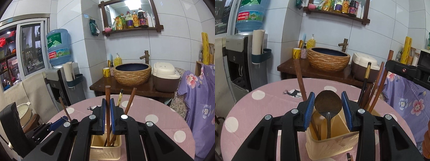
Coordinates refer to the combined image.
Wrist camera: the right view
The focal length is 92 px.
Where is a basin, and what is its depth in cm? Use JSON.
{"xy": [328, 58], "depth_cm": 65.4}
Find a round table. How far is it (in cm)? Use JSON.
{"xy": [268, 105], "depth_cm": 29.0}
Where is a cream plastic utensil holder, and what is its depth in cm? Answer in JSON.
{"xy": [332, 142], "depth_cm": 10.6}
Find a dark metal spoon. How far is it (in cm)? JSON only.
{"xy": [328, 103], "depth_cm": 11.0}
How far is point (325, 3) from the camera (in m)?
0.80
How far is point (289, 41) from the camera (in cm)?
77.7
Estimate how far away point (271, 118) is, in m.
0.06
